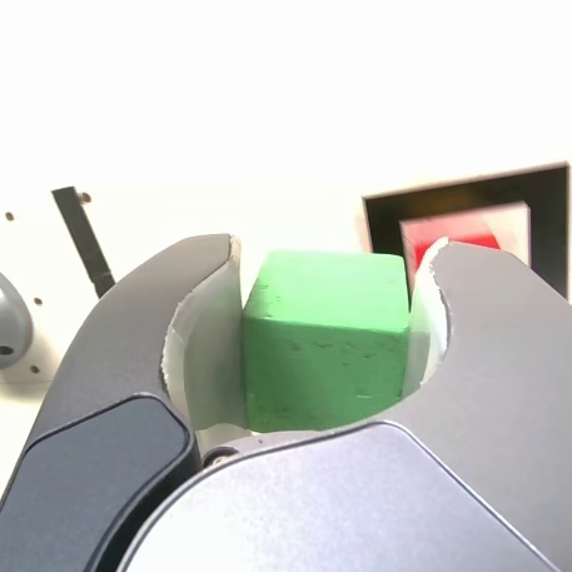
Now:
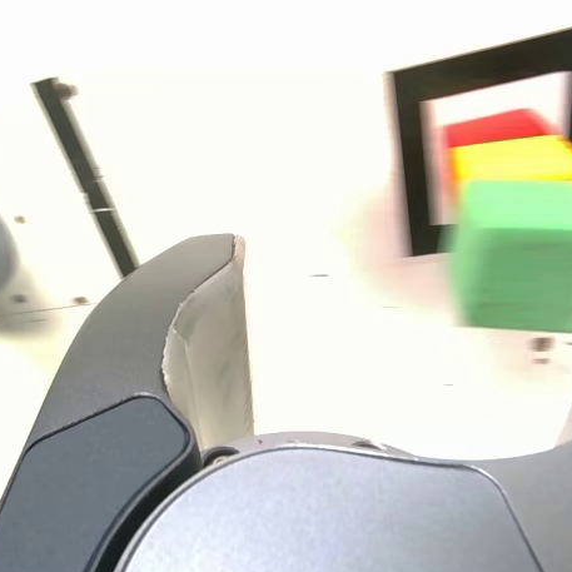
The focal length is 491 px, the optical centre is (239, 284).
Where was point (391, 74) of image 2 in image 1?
[364, 200]
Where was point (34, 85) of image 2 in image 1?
[53, 192]
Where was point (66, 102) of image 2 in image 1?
[81, 207]
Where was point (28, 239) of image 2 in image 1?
[44, 319]
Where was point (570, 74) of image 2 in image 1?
[528, 210]
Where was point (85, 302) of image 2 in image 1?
hidden
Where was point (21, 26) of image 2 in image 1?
[45, 145]
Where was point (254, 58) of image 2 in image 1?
[243, 180]
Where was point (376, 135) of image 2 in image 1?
[354, 250]
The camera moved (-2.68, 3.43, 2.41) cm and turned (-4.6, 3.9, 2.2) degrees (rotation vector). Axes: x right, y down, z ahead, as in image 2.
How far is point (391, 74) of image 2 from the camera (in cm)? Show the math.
Match in image 1: (364, 200)
Lens distortion: small
Corrected for the turn = (364, 200) rotated by (4.6, -3.9, -2.2) degrees = (327, 156)
Disparity in y = 156 − 74 = 82 px
Pixels from centre = 156 − 284 = -128 px
Depth = (focal length × move down − pixels from centre × move ahead) / disparity = (491 × 3.43 − (-128) × 2.41) / 82 = (1684.13 − (-308.48)) / 82 = 1992.61 / 82 = 24.3 cm
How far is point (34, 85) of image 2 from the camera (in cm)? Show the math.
Match in image 1: (53, 192)
Lens distortion: small
Corrected for the turn = (53, 192) rotated by (4.6, -3.9, -2.2) degrees = (5, 155)
Disparity in y = 155 − 85 = 70 px
Pixels from centre = 155 − 284 = -129 px
Depth = (focal length × move down − pixels from centre × move ahead) / disparity = (491 × 3.43 − (-129) × 2.41) / 70 = (1684.13 − (-310.89)) / 70 = 1995.02 / 70 = 28.5 cm
